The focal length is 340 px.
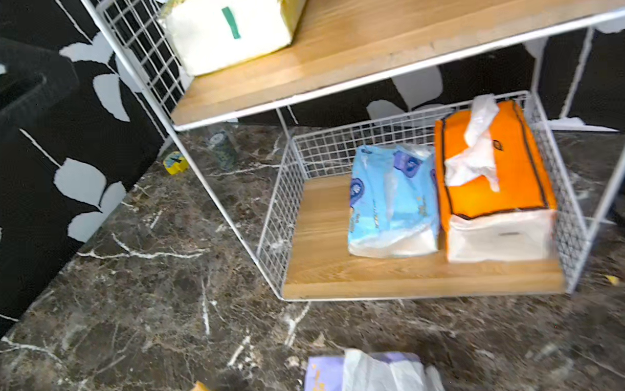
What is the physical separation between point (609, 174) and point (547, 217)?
0.164 meters

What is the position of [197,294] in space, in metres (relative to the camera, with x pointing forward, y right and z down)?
(0.465, -0.160, 0.129)

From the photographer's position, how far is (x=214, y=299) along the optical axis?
44.9cm

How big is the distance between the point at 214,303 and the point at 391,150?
0.295 meters

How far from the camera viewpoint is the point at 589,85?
1.433 feet

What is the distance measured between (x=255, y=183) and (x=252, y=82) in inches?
13.91

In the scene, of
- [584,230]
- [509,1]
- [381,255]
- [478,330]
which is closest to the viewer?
[509,1]

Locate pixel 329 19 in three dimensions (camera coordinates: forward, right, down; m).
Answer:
(0.252, 0.012, -0.112)

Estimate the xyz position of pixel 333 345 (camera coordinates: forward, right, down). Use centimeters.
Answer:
(35.7, 2.2, 15.1)

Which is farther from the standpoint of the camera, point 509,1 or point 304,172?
point 304,172

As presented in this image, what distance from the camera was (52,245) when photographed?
2.013 feet

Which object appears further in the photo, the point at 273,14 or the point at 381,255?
the point at 381,255

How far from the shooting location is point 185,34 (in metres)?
0.252

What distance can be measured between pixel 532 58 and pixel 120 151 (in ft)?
2.365

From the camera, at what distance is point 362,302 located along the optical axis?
38.0 cm

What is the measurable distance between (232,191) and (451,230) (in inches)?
14.75

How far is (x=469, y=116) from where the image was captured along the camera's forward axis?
0.388 meters

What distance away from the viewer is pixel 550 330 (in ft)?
1.008

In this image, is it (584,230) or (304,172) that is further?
(304,172)

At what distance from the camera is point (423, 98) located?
0.542m

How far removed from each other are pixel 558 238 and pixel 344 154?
304 millimetres

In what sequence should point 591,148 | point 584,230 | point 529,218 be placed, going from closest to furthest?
point 584,230, point 529,218, point 591,148

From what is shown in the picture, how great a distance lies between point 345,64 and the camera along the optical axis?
20.5cm
